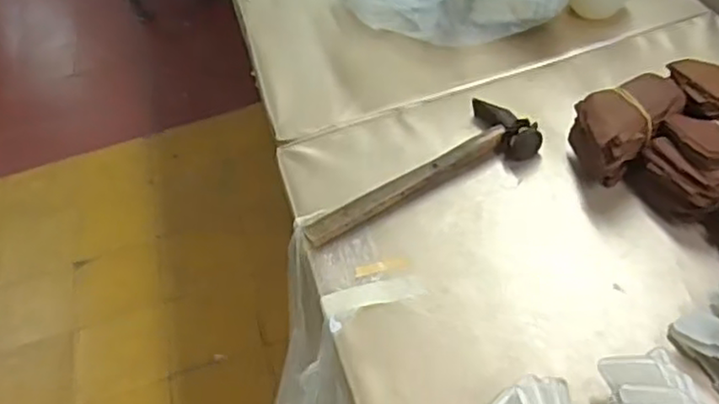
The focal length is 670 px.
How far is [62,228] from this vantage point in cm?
171.7

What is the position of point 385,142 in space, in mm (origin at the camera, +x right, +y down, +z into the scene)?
(28, -61, 703)

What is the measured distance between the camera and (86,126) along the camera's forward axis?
2.174 metres

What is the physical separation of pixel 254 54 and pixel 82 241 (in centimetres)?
102.2

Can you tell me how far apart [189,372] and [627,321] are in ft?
3.574

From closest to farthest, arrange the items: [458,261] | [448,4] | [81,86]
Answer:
[458,261]
[448,4]
[81,86]

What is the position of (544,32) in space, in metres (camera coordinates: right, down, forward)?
(0.224, -0.204, 0.805)

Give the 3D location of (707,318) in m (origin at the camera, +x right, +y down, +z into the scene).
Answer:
(0.253, 0.084, 0.468)

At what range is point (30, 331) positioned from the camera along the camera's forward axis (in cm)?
154.2

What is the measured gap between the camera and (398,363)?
20.97 inches

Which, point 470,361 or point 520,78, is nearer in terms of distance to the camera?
point 470,361

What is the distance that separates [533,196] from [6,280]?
4.745 feet

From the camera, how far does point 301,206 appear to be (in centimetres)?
66.7

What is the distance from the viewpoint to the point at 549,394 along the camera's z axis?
450mm

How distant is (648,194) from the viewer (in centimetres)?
59.3

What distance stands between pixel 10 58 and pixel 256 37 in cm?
183.1

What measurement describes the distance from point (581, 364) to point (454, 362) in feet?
0.320

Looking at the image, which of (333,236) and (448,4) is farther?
(448,4)

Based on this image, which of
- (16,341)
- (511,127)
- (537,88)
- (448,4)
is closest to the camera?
(511,127)

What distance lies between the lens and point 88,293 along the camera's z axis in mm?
1592

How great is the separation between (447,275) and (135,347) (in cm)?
107.8

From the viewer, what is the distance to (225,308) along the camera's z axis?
4.833 ft
